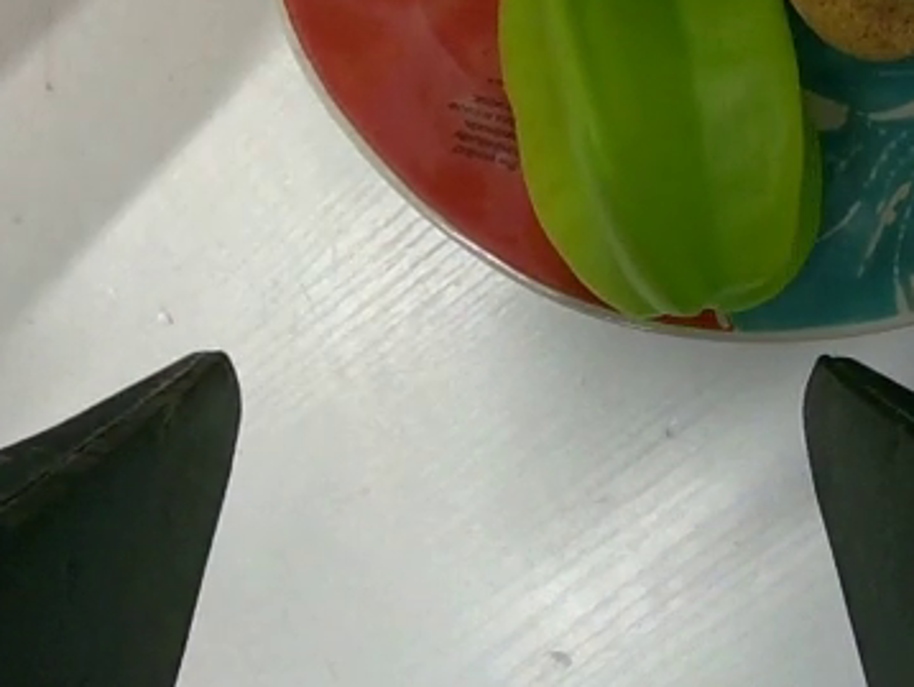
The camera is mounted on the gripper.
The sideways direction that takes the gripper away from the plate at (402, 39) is right.
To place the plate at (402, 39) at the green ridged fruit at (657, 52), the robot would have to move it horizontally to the right in the image.
